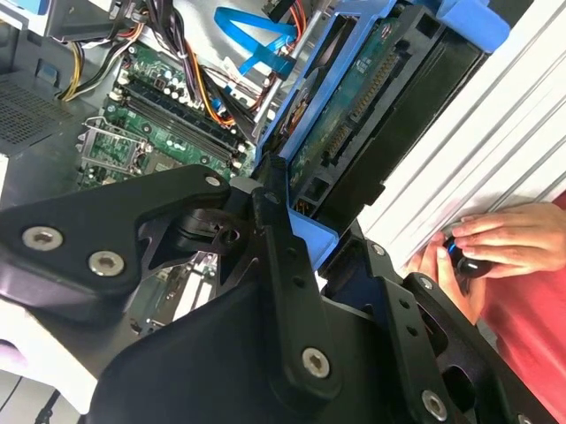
- Distance of the surface at x=399, y=324 from the lens? A rough figure will do. Don't use digits.
- Nine centimetres.
- Looking at this photo, what's the depth of the surface at x=55, y=380? A rough figure will do. Don't use digits.
- Six centimetres.
- Based on this photo, what's the distance between the surface at x=55, y=380 and the surface at x=532, y=230? A rough figure will do. Don't use digits.
- Forty-nine centimetres.
- What's nearer the camera in this picture, the surface at x=310, y=336 or the surface at x=187, y=225?
- The surface at x=310, y=336.
- I need to know which of the surface at x=532, y=230 and the surface at x=527, y=315 is farther from the camera.
- The surface at x=527, y=315.
- What's the distance to the surface at x=112, y=177 from the camera position? A rough figure will do. Don't use digits.
- Forty-four centimetres.
